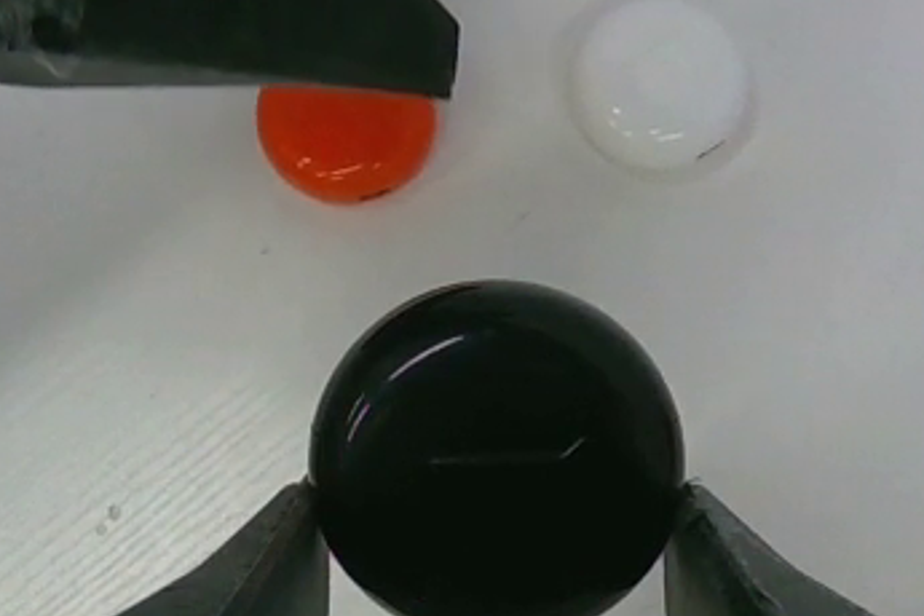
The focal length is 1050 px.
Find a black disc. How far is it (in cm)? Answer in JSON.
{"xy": [499, 464], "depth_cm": 12.5}
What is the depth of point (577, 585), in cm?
12.8
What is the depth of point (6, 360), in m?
0.282
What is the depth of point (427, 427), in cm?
12.5
